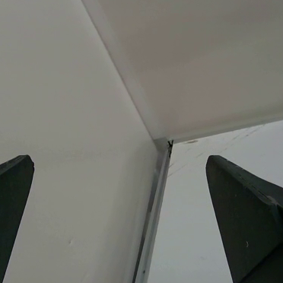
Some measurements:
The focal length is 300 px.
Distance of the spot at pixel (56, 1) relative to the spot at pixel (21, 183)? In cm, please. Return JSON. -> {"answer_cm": 57.6}
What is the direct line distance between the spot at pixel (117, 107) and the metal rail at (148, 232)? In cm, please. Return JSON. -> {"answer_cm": 31.3}
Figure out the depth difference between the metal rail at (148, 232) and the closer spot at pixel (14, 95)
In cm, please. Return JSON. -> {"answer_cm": 26.6}
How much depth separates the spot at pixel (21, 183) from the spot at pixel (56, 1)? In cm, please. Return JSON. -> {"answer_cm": 47.0}
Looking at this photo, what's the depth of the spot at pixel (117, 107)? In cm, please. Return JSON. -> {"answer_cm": 75.4}
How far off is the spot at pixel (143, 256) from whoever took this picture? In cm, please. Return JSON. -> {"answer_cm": 67.2}
